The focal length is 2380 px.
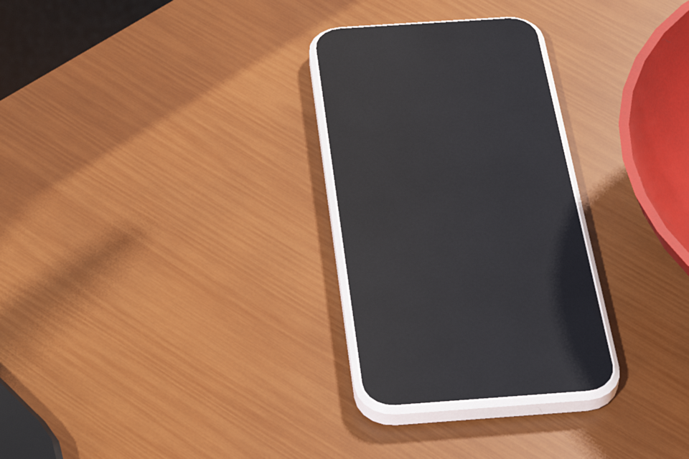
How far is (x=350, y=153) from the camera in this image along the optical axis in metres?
0.736

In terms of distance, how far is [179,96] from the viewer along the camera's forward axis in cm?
76.3

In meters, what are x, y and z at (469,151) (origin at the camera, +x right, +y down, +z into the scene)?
(0.039, -0.024, 0.738)

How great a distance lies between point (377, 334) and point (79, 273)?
0.094 m

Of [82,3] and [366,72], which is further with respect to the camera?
[366,72]

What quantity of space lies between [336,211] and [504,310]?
0.204 ft

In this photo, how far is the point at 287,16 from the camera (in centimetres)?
78.9

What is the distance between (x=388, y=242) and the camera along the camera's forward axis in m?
0.712

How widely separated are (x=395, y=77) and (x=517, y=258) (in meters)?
0.084

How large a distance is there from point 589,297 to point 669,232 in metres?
0.040

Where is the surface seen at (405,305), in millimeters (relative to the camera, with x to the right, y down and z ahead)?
(18, 22, 696)

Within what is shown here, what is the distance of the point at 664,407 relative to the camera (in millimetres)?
683

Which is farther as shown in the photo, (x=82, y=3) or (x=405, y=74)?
(x=405, y=74)

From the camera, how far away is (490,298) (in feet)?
2.292

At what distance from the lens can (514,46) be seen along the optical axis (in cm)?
76.9

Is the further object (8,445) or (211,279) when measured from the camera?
(211,279)

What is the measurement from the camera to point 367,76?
2.490ft

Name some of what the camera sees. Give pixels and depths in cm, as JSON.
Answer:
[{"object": "phone", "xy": [458, 224], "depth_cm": 71.8}]
